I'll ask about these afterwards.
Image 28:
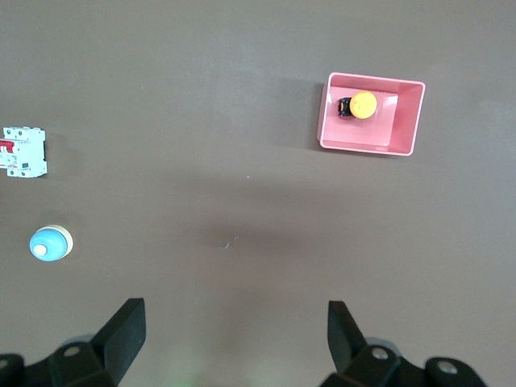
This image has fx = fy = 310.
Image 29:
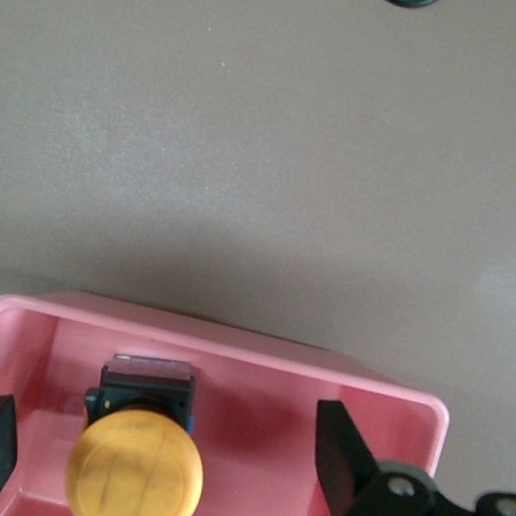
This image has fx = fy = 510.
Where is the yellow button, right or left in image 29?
left
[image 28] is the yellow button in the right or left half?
right
